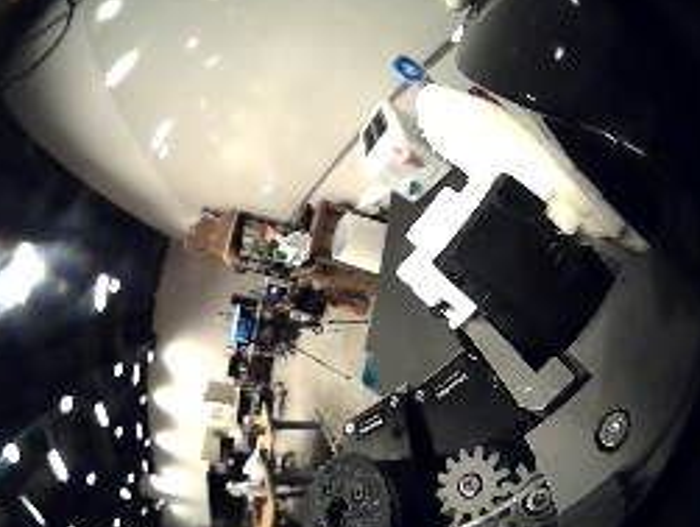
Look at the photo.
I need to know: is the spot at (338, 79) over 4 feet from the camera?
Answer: no
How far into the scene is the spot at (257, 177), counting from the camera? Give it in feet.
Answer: 4.2
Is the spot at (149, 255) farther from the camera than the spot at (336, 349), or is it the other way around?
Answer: spot at (149, 255)
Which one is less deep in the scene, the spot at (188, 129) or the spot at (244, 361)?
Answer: spot at (188, 129)
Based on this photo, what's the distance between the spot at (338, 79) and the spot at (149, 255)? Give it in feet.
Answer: 18.9
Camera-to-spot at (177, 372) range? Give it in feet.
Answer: 12.6
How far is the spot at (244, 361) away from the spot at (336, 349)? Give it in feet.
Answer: 11.7
